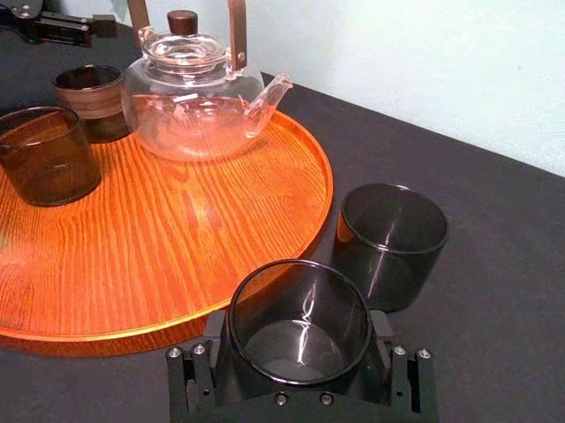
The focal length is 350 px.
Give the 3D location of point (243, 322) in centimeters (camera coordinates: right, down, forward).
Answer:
(-2.2, 5.6, 18.2)

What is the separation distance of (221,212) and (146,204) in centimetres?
6.6

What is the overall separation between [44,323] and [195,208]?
132mm

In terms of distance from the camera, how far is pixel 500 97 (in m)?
0.365

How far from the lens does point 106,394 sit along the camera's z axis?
0.600ft

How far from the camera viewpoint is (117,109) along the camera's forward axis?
35.2cm

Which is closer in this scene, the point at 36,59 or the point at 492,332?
the point at 492,332

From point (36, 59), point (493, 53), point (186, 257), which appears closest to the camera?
point (186, 257)

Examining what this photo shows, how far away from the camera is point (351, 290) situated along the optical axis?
179mm

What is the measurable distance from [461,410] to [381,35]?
0.393 m

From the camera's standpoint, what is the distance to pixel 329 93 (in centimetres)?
49.9

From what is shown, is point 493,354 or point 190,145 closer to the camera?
point 493,354

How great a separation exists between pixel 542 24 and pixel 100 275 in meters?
0.428

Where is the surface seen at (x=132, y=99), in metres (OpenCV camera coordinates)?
(-0.140, -0.109, 0.319)

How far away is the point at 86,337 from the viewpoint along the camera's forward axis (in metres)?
0.187

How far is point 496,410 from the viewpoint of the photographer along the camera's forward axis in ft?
0.600

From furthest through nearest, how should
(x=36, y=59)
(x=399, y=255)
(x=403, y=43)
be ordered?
(x=36, y=59) → (x=403, y=43) → (x=399, y=255)

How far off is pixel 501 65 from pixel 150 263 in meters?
0.381

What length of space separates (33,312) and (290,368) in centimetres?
16.3

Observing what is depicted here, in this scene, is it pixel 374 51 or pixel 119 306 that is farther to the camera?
pixel 374 51

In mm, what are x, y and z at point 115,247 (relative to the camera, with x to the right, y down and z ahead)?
(-126, 23, 258)

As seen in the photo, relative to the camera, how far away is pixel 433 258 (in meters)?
0.200

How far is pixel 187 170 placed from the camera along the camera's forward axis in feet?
1.097
